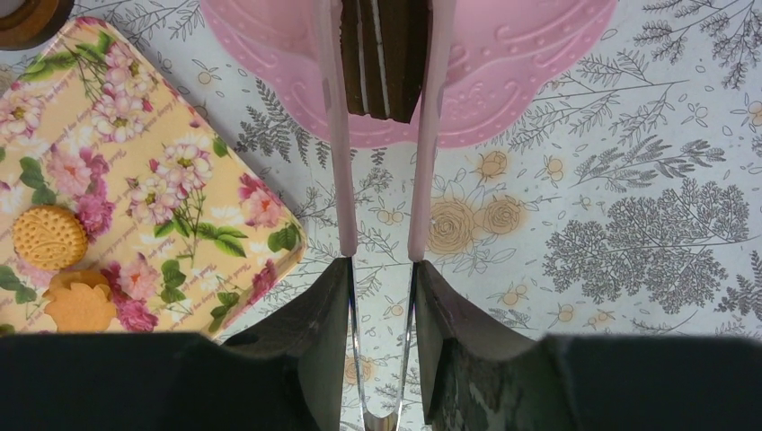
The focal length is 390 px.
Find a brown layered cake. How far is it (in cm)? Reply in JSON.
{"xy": [385, 24], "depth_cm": 11.5}
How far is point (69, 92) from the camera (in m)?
0.27
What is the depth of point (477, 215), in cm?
28.9
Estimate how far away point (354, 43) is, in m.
0.12
